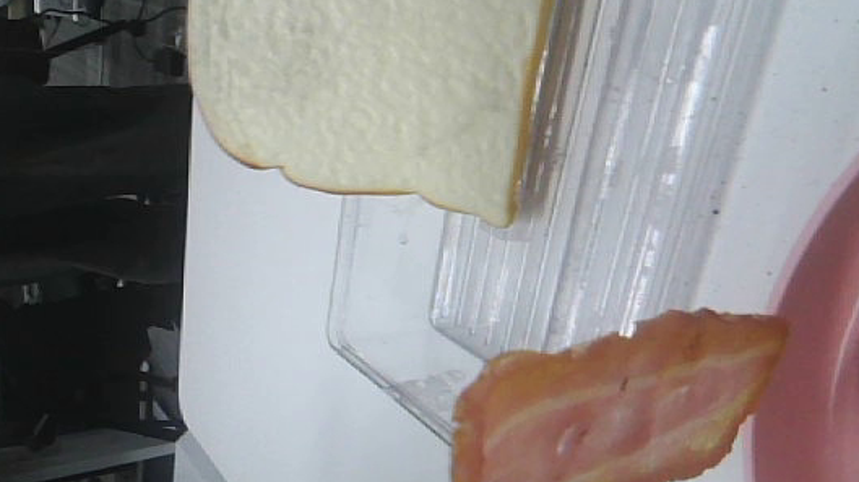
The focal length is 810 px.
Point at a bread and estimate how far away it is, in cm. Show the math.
Position in the image: (367, 86)
Endpoints: (198, 103), (531, 103)
Size in pixels = 531 - 198 = 333 px
Physical size: about 12.4 cm
Distance from the camera = focal length * physical size / size in pixels = 810 * 12.4 / 333 = 30.2 cm
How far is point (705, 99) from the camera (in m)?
0.251
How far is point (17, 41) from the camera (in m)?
2.397
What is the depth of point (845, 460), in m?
0.208
